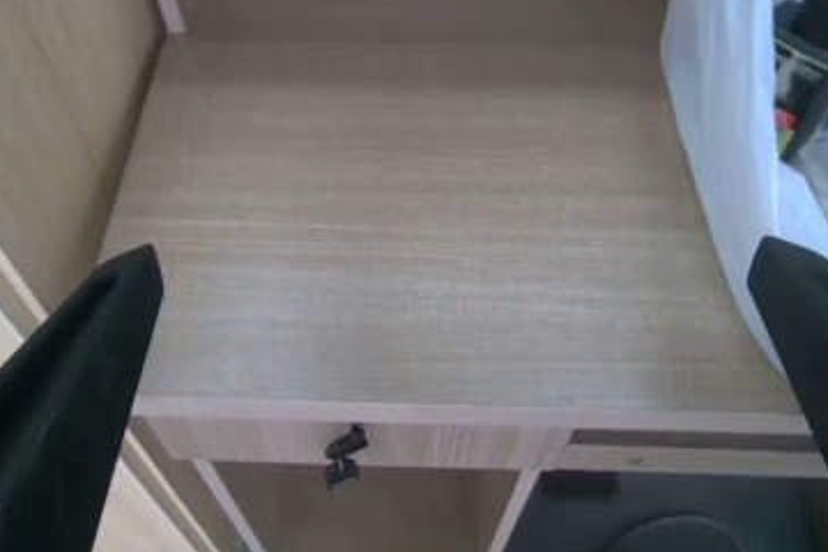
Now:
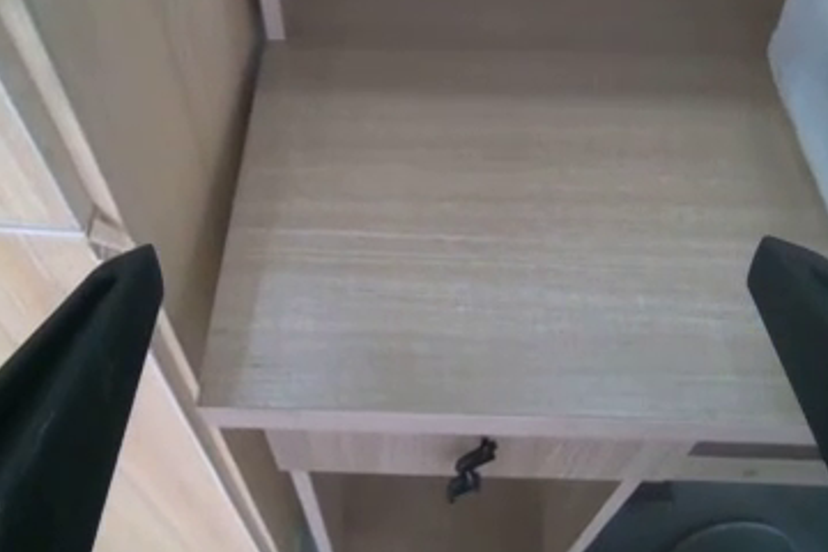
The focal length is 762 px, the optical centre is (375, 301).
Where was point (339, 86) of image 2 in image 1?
[233, 78]
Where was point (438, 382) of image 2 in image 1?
[300, 369]
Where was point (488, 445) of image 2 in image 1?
[357, 431]
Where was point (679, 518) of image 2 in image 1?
[622, 512]
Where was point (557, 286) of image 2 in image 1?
[429, 274]
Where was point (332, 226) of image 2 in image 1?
[211, 216]
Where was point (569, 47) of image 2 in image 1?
[466, 39]
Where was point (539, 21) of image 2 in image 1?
[439, 14]
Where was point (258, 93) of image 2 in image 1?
[153, 85]
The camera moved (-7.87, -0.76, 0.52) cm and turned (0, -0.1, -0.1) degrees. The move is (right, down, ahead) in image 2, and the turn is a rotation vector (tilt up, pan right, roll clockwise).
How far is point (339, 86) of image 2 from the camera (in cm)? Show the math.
In image 1: (233, 78)
Lens distortion: small
With the camera's turn undone = (233, 78) rotated by (0, 0.1, 0.1) degrees = (235, 78)
Disparity in x = 235 - 339 = -104 px
Pixels from centre = 235 - 375 = -140 px
Depth = (focal length * move right - pixels from centre * move ahead) / disparity = (762 * (-7.87) - (-140) * 0.52) / (-104) = (-5996.94 - (-72.8)) / (-104) = -5924.14 / (-104) = 57.0 cm
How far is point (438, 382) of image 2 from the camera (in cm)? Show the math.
In image 1: (300, 369)
Lens distortion: small
With the camera's turn undone = (300, 369) rotated by (0, 0.1, 0.1) degrees = (301, 369)
Disparity in x = 301 - 438 = -137 px
Pixels from centre = 301 - 375 = -74 px
Depth = (focal length * move right - pixels from centre * move ahead) / disparity = (762 * (-7.87) - (-74) * 0.52) / (-137) = (-5996.94 - (-38.48)) / (-137) = -5958.46 / (-137) = 43.5 cm
